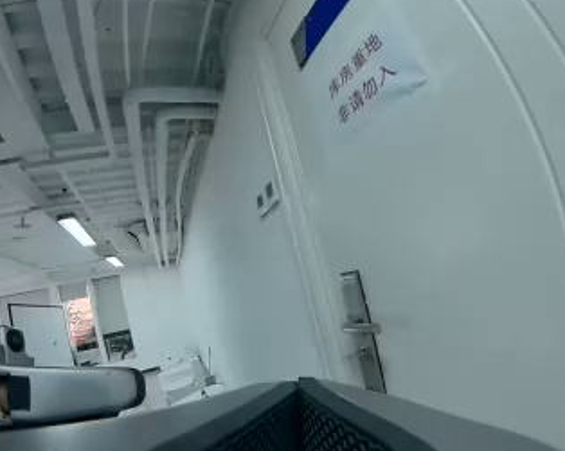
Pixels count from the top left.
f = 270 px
(1) quick q: point (x=394, y=45) under 100cm from the cam? (Y/N)
Solution: Y
(2) how far apart point (x=72, y=148) and point (x=407, y=268)
Solution: Around 220.6cm
(3) Is point (x=405, y=196) set back farther from the camera than point (x=529, y=175)? (Y/N)
Solution: Y
(4) Where along the depth axis is point (x=72, y=148), counting from the camera?
Solution: Around 168.4cm
(5) Estimate the distance from the camera to point (x=116, y=128).
Solution: Around 164.6cm
(6) Tell me the distance from the viewpoint to point (x=67, y=349).
Solution: Around 221.2cm
(7) If I'm looking through this camera, how far away is point (x=407, y=268)?
Solution: Around 49.5cm
(8) How far are point (x=394, y=45) and point (x=405, y=196) from each other?
Solution: Around 29.3cm
